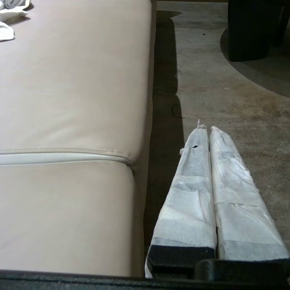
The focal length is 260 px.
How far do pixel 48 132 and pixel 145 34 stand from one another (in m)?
0.42

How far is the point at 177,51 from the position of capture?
1.51 meters

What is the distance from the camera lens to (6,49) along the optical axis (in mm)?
648

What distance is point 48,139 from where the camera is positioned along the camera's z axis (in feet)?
1.48

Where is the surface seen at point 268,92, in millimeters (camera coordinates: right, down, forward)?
(604, -259, 1209)

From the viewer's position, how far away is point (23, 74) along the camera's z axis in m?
0.58

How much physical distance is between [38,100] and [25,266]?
0.30m

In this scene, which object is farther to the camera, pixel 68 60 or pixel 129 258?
pixel 68 60

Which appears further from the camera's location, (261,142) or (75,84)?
(261,142)

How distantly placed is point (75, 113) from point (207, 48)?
1264 millimetres

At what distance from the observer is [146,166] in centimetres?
52.0

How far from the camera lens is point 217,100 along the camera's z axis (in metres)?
1.20

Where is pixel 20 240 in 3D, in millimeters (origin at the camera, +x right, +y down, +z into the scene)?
(-149, 116, 339)

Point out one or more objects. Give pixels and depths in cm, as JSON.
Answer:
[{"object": "beige sofa", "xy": [38, 88], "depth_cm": 54.1}]

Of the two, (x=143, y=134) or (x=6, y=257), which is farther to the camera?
(x=143, y=134)

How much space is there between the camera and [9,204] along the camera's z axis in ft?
1.25

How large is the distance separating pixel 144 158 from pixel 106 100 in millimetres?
135

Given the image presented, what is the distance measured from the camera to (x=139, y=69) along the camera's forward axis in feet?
1.95
